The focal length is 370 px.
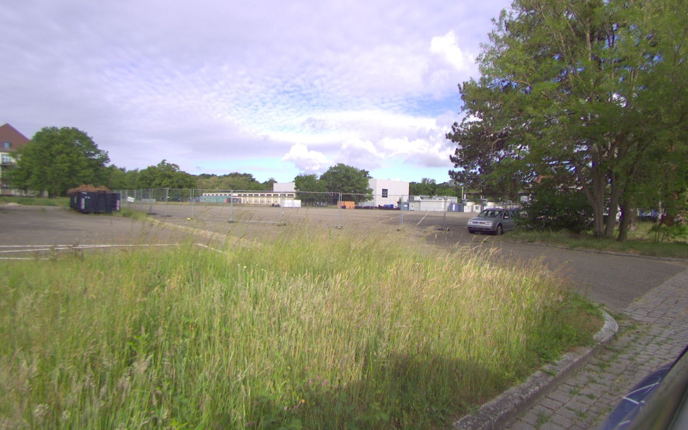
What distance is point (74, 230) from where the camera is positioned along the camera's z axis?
13.4 m

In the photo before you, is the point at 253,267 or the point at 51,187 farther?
the point at 51,187

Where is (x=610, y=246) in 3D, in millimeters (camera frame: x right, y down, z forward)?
(10103, 1141, 14258)

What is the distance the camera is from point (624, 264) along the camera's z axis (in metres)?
10.7

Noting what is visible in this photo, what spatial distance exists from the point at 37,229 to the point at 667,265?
66.6 feet

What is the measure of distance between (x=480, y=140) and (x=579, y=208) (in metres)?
8.04

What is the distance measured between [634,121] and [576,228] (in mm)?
6145

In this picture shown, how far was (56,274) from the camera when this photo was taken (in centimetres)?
465

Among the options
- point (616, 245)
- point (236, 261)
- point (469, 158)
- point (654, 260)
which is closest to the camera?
point (236, 261)

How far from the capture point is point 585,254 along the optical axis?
41.7 feet

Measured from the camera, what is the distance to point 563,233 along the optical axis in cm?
1699

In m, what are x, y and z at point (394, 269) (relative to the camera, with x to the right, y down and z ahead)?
(0.86, 0.90, 6.37)

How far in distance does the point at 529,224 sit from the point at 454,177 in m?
7.05

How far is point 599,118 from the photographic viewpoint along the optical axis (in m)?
14.3

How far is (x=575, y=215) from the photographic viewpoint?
62.9 ft

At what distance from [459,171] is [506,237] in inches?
317

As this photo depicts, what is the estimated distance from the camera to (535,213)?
724 inches

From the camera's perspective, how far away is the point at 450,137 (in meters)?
25.9

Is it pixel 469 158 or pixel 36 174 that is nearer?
pixel 469 158

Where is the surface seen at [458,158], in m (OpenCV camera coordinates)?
(8.55, -4.04, 27.75)

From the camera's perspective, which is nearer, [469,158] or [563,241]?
[563,241]

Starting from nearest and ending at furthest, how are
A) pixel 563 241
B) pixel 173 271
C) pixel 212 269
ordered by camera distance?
pixel 173 271 < pixel 212 269 < pixel 563 241

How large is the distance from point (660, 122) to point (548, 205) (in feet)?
26.3
